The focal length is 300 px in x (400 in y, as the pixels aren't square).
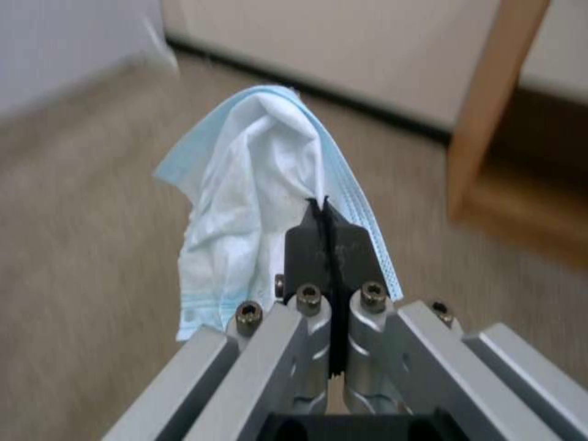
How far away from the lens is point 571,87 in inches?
20.61
